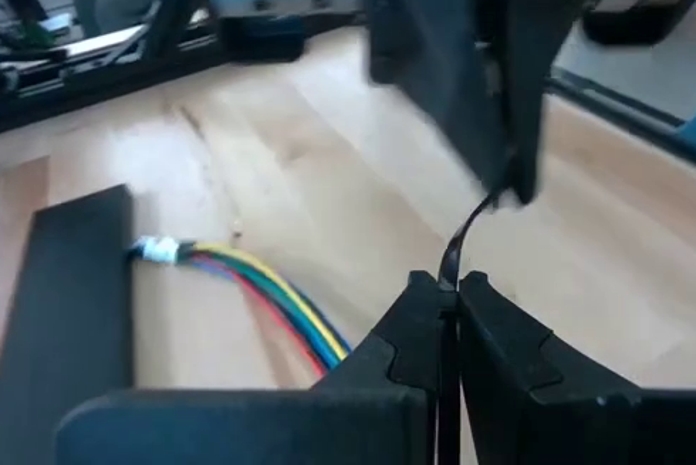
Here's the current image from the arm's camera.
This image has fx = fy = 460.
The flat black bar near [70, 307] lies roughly 18.8 cm from the fingertips.
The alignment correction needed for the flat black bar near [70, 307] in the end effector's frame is 16.1 cm to the left and 5.4 cm down.
